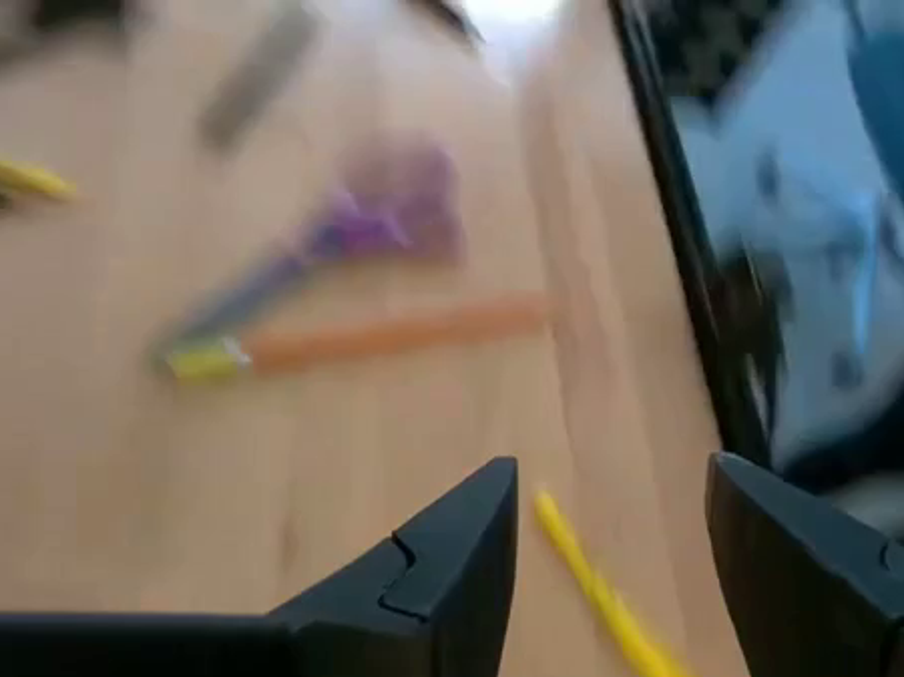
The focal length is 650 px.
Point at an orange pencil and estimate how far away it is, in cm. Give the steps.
Pixel: (226, 358)
Opposite edges: (168, 367), (550, 311)
Size in pixels = sqrt((550 - 168)^2 + (367 - 311)^2) = 386 px
Actual size ≈ 20.0 cm
Distance = focal length * actual size / size in pixels = 650 * 20.0 / 386 = 33.7 cm
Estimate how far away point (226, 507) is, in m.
0.283
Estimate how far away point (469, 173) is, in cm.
41.7
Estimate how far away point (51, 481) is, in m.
0.268
